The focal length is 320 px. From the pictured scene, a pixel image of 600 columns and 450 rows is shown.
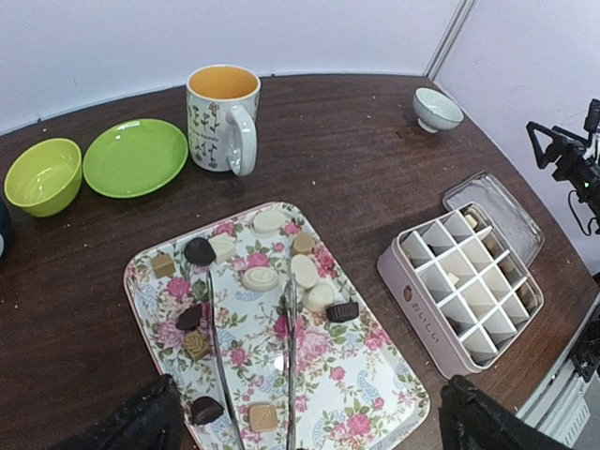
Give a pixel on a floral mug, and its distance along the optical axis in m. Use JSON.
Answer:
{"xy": [221, 118], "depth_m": 0.329}

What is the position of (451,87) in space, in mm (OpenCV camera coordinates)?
(409, -418, 776)

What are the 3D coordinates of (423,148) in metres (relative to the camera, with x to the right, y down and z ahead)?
(0.216, -0.160, 0.553)

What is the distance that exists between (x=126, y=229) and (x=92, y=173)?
102mm

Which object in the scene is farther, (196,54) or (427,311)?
(196,54)

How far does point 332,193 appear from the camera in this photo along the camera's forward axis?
434 mm

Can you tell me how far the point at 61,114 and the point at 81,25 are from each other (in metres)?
0.169

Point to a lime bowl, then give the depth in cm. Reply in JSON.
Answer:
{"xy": [42, 174], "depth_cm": 32.0}

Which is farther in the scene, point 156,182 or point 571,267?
point 571,267

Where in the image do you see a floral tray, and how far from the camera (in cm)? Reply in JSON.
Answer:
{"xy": [375, 385], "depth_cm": 29.5}

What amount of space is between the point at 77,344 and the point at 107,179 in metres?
0.214

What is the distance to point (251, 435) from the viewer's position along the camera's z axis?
244 mm

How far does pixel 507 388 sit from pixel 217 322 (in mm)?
371

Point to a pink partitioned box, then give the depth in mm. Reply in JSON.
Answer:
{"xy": [412, 302], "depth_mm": 336}

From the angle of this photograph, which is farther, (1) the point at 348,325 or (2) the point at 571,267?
(2) the point at 571,267

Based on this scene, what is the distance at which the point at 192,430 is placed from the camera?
0.223 m

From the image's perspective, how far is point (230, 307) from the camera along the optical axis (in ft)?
1.012

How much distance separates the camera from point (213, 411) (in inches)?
9.31

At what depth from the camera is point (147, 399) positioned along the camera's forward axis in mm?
74

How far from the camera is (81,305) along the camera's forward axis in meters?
0.272

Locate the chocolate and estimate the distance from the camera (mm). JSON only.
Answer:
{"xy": [259, 278], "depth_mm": 320}

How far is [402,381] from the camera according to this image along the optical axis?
30.1cm

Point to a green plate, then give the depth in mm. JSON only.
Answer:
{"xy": [136, 154], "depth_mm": 390}
